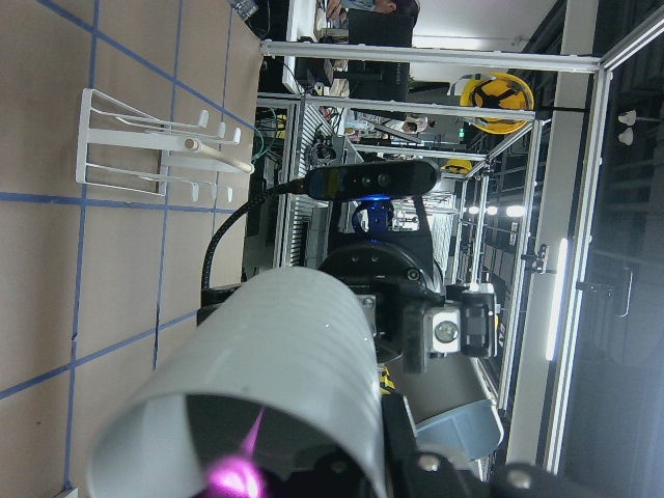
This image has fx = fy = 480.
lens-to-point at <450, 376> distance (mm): 391
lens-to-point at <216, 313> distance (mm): 164
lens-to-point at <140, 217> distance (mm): 840
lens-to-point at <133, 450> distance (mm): 136
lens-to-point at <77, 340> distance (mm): 710
